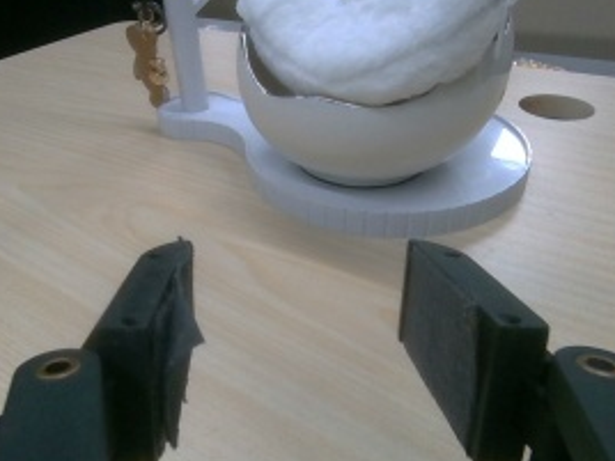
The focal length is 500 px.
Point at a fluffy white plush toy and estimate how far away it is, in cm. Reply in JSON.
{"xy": [368, 35], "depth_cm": 19.8}
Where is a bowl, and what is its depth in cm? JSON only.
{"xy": [356, 145], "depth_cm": 22.3}
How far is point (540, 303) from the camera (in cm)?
20.5
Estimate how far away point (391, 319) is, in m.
0.204
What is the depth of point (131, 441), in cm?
7.4
